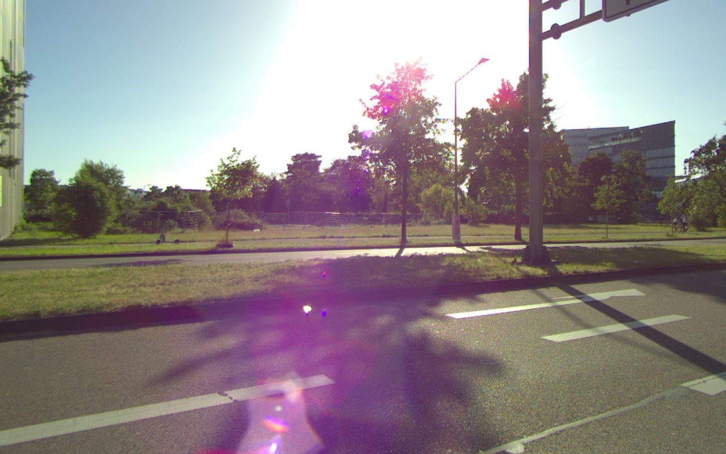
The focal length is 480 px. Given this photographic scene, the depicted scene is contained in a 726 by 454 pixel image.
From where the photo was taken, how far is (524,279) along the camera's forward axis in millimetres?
9996

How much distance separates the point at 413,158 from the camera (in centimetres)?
2722

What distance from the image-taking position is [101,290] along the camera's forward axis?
7110 mm

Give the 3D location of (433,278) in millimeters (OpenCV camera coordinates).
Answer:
(1305, 910, 9016)

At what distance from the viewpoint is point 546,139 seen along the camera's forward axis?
30447mm

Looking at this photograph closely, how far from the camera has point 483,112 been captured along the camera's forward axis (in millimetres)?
31446

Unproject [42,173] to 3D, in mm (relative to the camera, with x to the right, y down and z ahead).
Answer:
(-31388, -5076, 46155)

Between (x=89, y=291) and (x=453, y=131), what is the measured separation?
2538 cm

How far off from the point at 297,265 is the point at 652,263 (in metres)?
9.15

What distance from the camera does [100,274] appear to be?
8.48 m

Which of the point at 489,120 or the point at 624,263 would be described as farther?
the point at 489,120

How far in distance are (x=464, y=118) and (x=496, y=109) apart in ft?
8.46

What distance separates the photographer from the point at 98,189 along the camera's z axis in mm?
29365

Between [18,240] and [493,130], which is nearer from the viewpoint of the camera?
[18,240]

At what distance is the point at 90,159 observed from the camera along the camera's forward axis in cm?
7598

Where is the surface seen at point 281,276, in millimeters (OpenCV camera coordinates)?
(-1467, 846, 8607)

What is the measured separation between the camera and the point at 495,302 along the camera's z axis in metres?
7.84

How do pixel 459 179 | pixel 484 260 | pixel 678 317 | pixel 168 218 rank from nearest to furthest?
pixel 678 317, pixel 484 260, pixel 459 179, pixel 168 218

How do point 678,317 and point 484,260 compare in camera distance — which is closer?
point 678,317

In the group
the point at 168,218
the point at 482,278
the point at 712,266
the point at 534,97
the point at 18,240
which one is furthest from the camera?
the point at 168,218

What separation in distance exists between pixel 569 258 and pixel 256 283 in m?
8.80

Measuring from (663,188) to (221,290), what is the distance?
45.6m

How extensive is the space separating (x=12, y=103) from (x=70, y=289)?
565 inches
